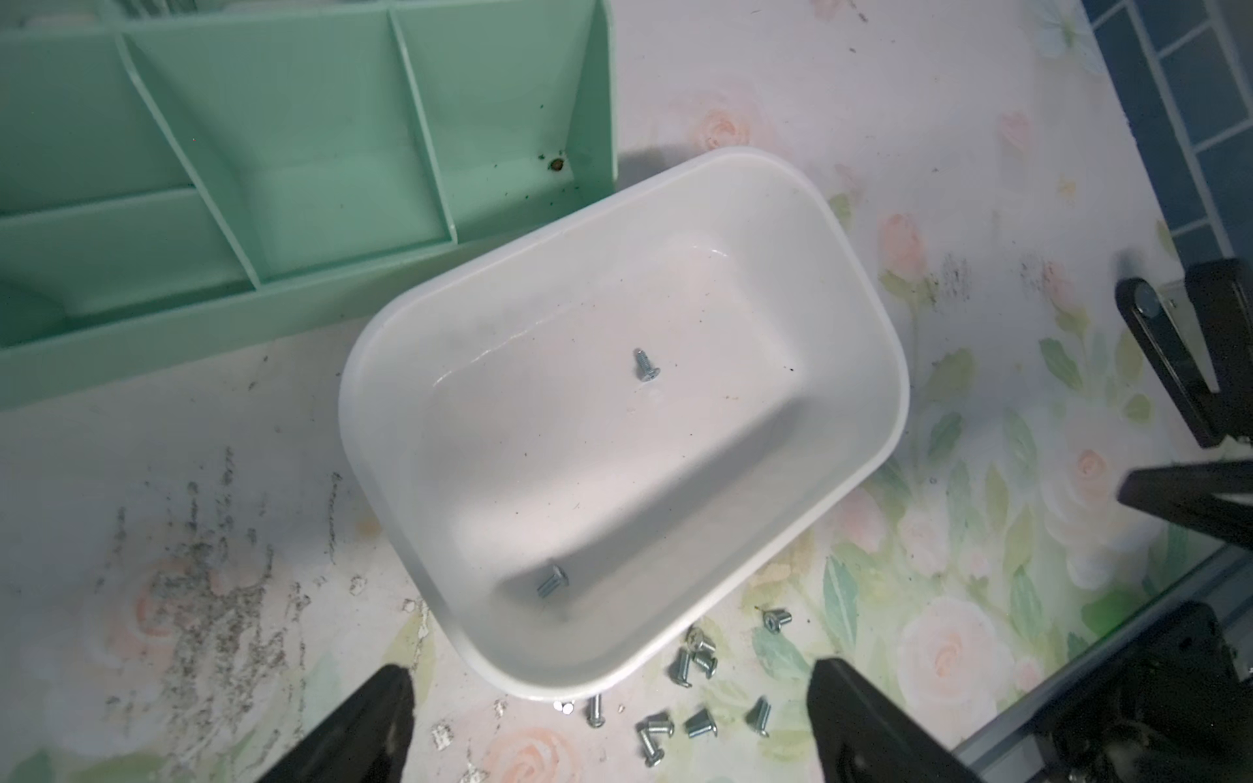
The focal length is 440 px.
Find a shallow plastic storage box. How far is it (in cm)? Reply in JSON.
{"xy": [524, 458], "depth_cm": 23.3}
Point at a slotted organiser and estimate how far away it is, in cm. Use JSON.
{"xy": [258, 167], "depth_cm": 19.1}
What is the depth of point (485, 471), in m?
0.227
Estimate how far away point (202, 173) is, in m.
0.157
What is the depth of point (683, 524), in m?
0.251
